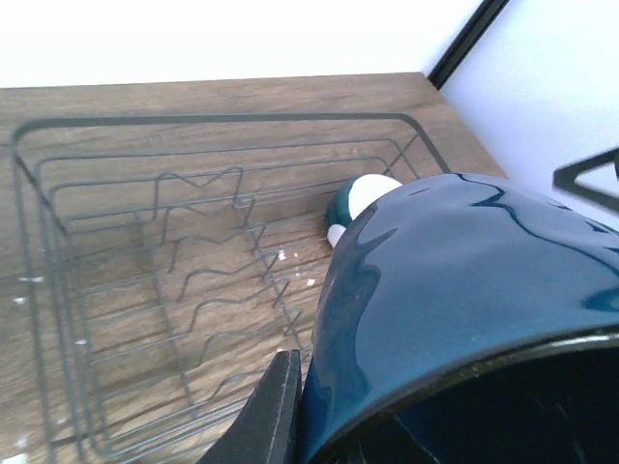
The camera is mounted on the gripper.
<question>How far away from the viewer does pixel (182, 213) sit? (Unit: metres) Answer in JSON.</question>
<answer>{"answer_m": 0.411}</answer>
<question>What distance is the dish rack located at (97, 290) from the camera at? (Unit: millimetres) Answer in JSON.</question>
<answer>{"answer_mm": 338}</answer>
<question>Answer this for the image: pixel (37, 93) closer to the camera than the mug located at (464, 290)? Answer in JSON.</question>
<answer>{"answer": false}</answer>
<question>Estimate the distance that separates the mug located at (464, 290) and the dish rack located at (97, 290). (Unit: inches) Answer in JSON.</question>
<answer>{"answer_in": 14.1}</answer>
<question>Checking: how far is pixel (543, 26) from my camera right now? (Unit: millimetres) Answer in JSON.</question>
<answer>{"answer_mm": 638}</answer>
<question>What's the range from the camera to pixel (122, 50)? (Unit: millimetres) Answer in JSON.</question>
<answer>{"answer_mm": 441}</answer>
